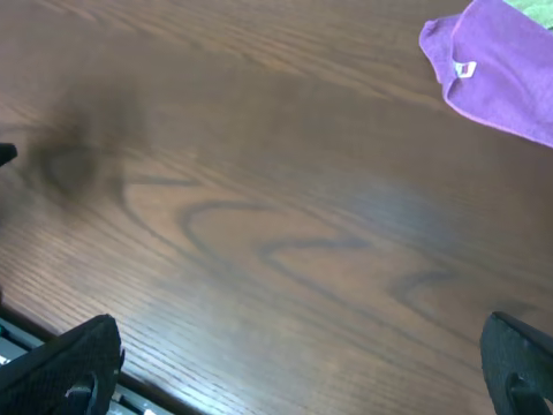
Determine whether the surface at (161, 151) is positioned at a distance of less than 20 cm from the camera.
nope
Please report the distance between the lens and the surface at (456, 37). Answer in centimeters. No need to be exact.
approximately 43 cm
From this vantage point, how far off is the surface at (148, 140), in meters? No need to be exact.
approximately 0.46 m
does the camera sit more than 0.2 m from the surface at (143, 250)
yep
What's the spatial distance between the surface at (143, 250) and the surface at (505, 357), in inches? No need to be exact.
approximately 15 in
